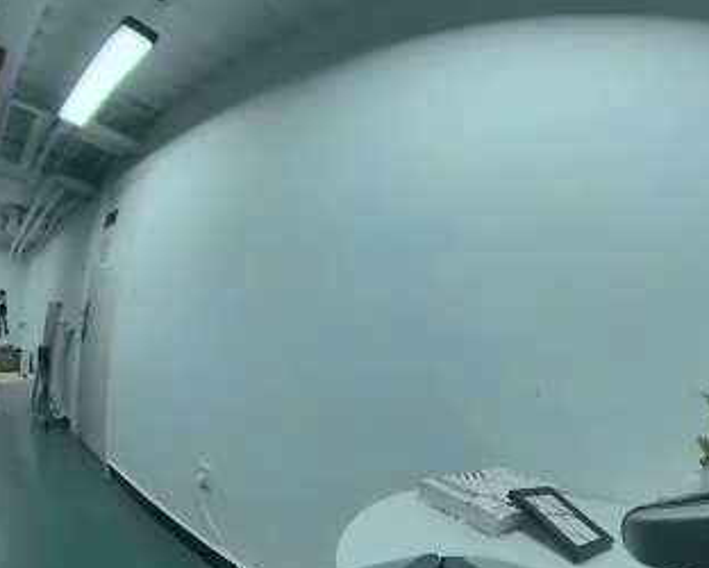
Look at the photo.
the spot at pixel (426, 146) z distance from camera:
41 in
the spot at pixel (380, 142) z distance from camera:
45 in
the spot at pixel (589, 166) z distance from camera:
29 in
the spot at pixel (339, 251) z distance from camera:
43 in
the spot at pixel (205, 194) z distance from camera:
68 in
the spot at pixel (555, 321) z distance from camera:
27 in
